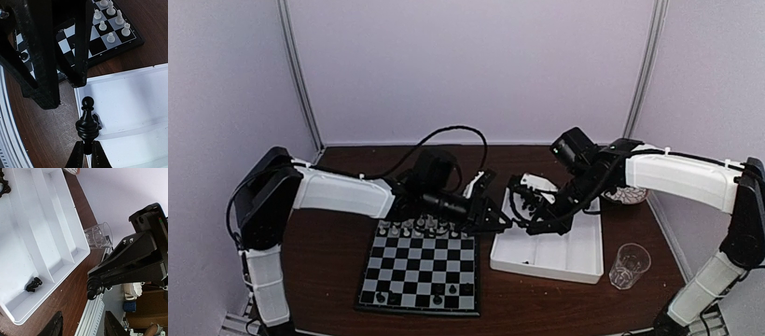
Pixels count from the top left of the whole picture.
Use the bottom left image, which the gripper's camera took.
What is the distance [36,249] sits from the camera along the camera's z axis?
19.2 centimetres

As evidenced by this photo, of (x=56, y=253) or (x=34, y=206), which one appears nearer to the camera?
(x=34, y=206)

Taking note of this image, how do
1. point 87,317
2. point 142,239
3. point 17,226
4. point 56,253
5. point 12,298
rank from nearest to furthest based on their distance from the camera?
point 142,239 → point 12,298 → point 17,226 → point 56,253 → point 87,317

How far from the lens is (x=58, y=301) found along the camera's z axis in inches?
9.91

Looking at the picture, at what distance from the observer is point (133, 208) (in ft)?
1.620

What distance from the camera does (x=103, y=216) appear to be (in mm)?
565

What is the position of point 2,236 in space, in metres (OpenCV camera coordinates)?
(-0.132, -0.027, 0.160)

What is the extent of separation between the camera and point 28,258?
0.199m

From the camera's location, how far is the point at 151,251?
0.332ft

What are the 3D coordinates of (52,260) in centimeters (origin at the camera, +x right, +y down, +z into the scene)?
(-7.0, 2.0, 25.4)

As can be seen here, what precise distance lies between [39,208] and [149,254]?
0.237 metres

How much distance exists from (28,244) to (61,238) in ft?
0.280

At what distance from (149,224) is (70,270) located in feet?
0.605

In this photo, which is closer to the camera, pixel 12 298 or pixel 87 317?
pixel 12 298

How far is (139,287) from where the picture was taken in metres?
0.733

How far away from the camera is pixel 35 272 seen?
0.207 metres

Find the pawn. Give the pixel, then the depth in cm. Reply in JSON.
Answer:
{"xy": [93, 288], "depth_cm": 9.8}

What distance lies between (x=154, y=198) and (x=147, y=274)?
1.604 feet
